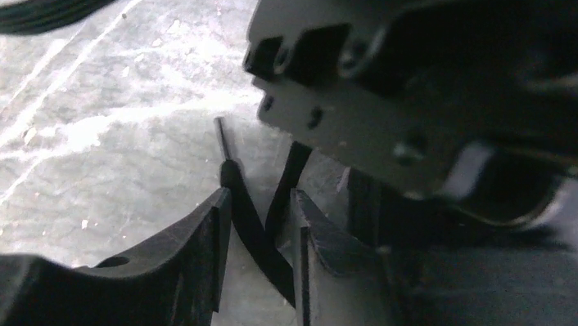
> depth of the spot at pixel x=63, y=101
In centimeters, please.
Close to 15.7 cm.
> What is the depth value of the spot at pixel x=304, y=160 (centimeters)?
Somewhere near 15.6 cm.
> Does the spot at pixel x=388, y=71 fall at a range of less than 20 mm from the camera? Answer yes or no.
No
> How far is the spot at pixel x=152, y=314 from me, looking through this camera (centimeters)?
6.4 cm.
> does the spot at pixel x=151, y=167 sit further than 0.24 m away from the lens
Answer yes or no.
No
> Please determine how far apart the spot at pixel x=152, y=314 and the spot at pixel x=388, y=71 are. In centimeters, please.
roughly 5.8 cm
